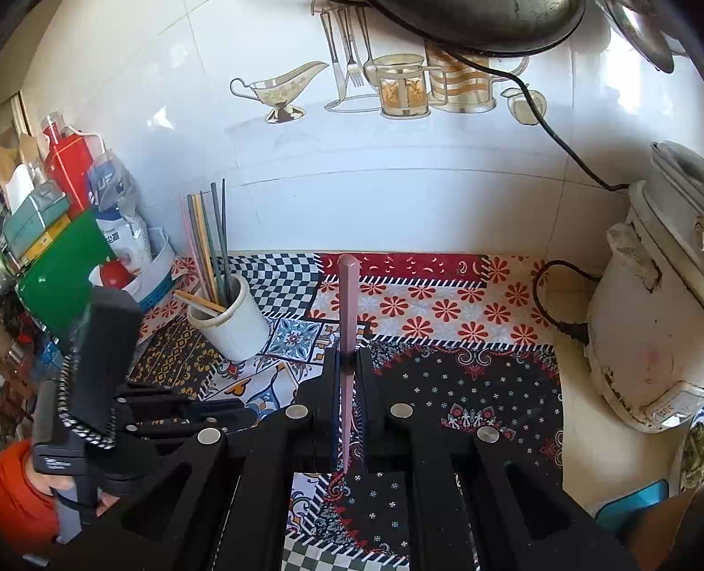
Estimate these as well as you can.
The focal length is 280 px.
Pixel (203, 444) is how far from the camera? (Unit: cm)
~5.8 centimeters.
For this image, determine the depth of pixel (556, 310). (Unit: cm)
~31.6 centimeters.
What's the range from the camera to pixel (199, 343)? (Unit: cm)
~39.2 centimeters.
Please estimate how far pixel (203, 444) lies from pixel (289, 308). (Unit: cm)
~35.9 centimeters.
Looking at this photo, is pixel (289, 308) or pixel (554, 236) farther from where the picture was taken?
Pixel (289, 308).
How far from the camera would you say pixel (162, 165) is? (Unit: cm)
~37.3 centimeters.
